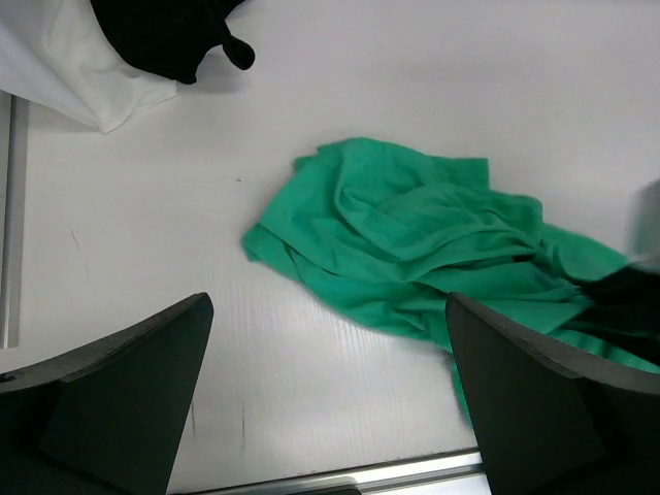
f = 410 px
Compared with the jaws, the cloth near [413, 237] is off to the right.
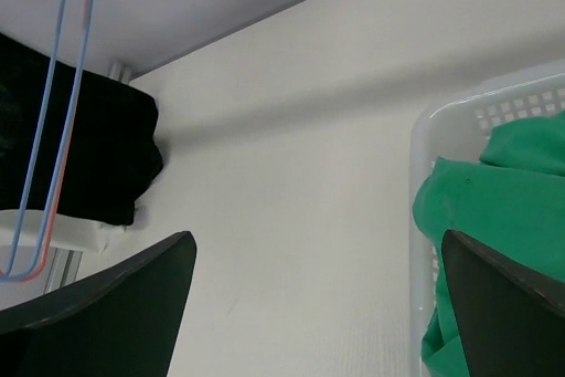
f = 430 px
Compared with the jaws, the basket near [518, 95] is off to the right.
